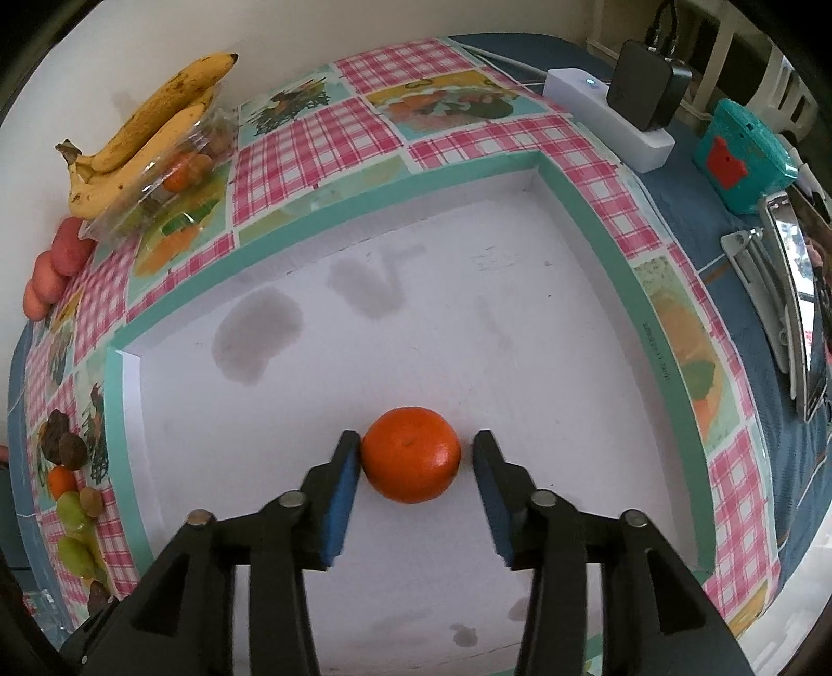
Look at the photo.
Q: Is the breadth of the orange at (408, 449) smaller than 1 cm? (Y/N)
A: N
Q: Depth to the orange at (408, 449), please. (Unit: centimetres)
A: approx. 10.3 cm
